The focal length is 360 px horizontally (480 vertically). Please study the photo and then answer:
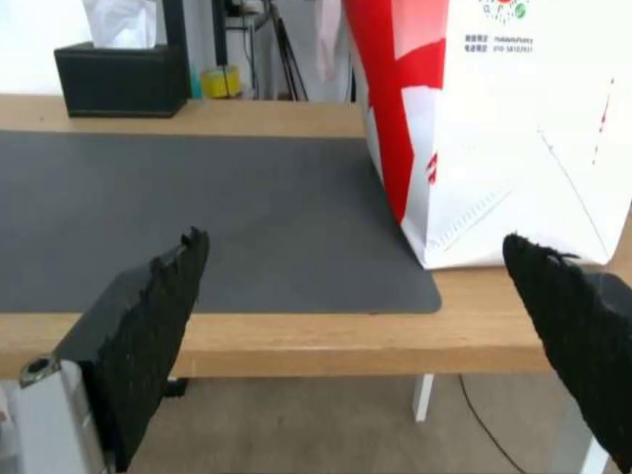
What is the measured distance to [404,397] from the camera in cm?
121.2

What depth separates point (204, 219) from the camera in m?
0.411

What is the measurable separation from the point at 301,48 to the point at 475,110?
2.749 meters

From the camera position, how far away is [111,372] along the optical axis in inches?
3.03

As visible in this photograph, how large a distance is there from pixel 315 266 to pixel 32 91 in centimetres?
84.7

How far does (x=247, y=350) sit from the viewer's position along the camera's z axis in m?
0.274

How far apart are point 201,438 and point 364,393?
0.531 metres

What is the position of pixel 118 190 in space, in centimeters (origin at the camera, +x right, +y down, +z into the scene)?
(-24.5, -4.3, 44.8)

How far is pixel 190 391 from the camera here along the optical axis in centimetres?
117.7

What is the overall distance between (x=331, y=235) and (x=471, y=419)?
102.9 centimetres

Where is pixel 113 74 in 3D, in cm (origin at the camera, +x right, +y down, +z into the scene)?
(-38.1, -22.9, 67.9)

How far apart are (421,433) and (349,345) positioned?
3.226ft

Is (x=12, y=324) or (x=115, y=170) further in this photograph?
(x=115, y=170)

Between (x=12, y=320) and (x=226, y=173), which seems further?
(x=226, y=173)

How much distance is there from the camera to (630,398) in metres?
0.077

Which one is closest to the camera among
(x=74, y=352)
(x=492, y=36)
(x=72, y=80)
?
(x=74, y=352)

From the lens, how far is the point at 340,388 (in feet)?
4.016

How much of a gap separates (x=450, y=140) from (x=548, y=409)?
127.9 centimetres

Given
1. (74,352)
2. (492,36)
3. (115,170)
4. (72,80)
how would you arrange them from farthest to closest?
(72,80) → (115,170) → (492,36) → (74,352)

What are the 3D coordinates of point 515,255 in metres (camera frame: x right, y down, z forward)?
(0.070, 0.005, 0.122)

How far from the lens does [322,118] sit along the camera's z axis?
0.713 m

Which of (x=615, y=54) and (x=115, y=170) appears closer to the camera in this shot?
(x=615, y=54)

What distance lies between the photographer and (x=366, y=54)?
342mm
